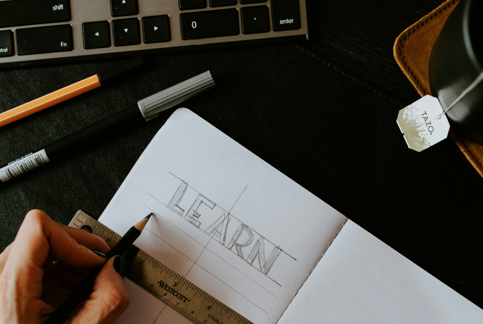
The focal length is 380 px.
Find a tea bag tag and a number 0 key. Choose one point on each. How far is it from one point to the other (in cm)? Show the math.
Tea bag tag: at (423, 123), depth ≈ 23.3 cm
Number 0 key: at (209, 23), depth ≈ 24.2 cm
Gap across the image ≈ 14.7 cm
Depth gap = 24.2 - 23.3 = 0.9 cm
Straight-line distance = √(gap across the image² + depth gap²) = √(14.7² + 0.9²) = 14.7 cm
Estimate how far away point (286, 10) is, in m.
0.24
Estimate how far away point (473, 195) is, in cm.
24.0
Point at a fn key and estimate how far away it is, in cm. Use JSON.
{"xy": [44, 39], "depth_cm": 24.1}
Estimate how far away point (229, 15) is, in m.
0.24
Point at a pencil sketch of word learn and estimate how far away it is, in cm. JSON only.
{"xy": [224, 228], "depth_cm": 24.4}
